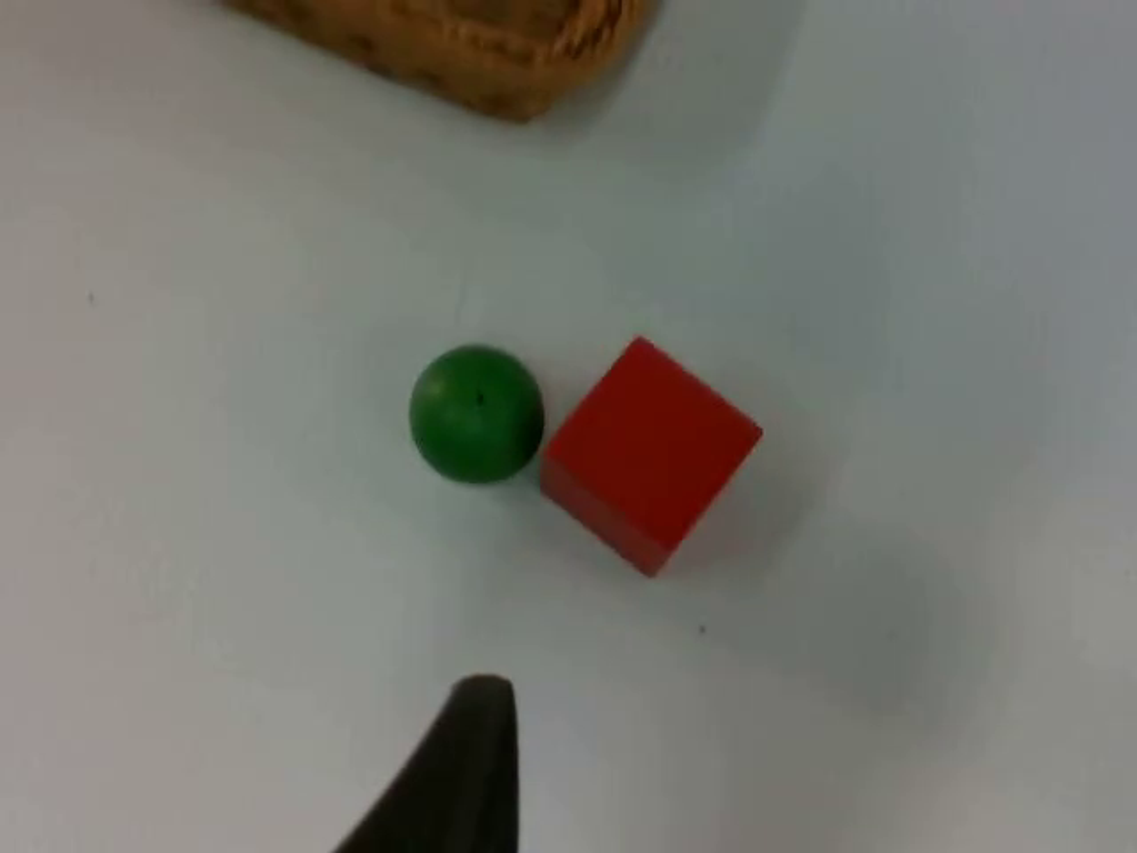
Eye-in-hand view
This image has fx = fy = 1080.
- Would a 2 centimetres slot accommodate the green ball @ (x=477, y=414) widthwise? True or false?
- false
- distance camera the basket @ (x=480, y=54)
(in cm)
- about 33.4 centimetres
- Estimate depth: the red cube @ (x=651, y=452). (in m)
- about 0.325 metres
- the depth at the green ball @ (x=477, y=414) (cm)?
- about 33.3 centimetres
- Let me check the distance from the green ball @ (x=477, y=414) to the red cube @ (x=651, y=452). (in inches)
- about 2.2 inches
